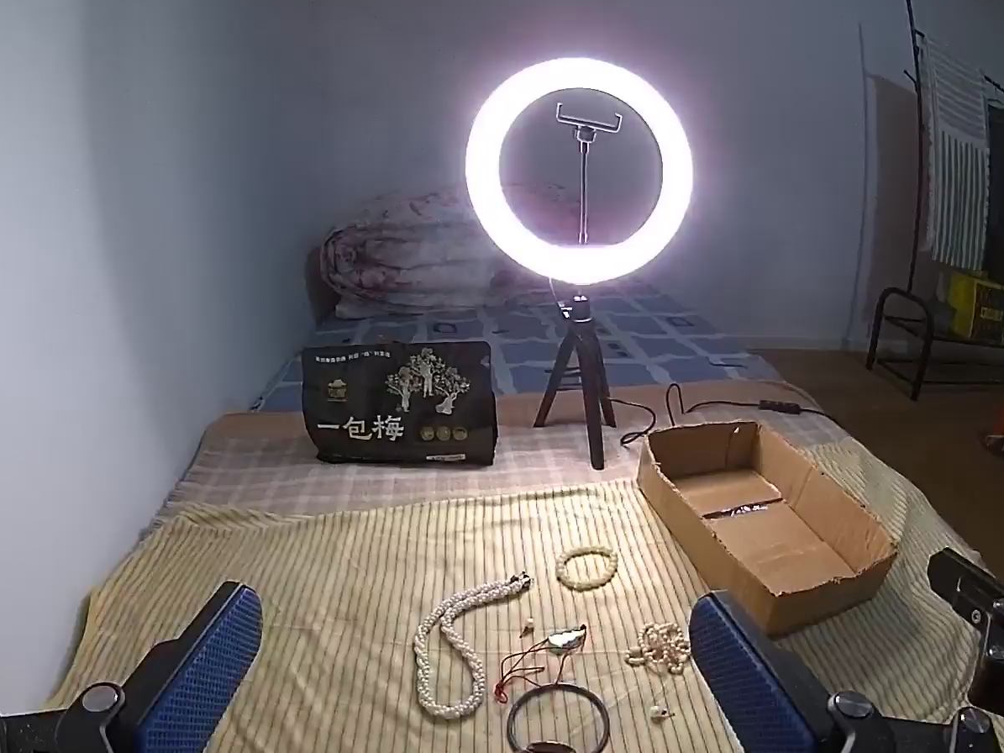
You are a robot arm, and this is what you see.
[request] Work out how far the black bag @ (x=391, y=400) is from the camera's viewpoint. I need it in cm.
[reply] Estimated at 61.5 cm.
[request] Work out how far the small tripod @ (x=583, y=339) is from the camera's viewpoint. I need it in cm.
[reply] Estimated at 60.2 cm.
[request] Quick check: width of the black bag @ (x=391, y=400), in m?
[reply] I'd estimate 0.144 m.
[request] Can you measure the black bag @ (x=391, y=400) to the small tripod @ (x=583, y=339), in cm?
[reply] They're about 24.1 cm apart.
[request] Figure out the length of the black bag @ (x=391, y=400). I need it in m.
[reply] I'd say 0.240 m.
